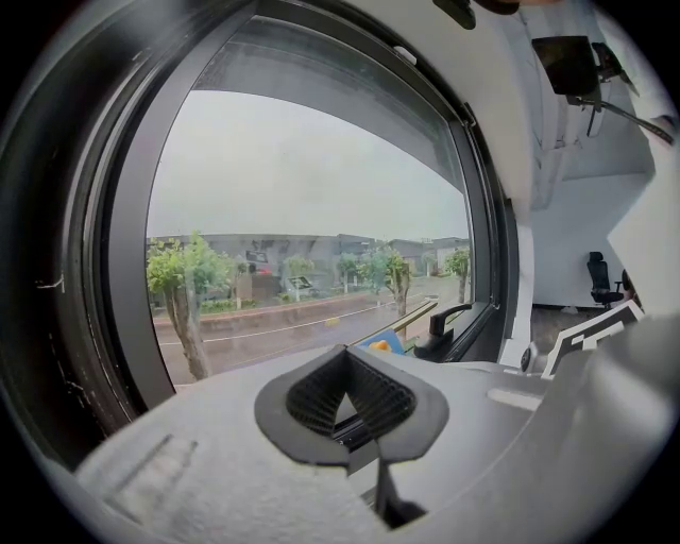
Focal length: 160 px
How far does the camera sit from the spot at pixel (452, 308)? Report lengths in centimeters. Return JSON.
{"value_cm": 26.7}
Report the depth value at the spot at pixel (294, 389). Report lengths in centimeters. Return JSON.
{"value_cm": 6.0}
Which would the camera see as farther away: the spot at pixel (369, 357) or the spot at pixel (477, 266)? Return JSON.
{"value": "spot at pixel (477, 266)"}
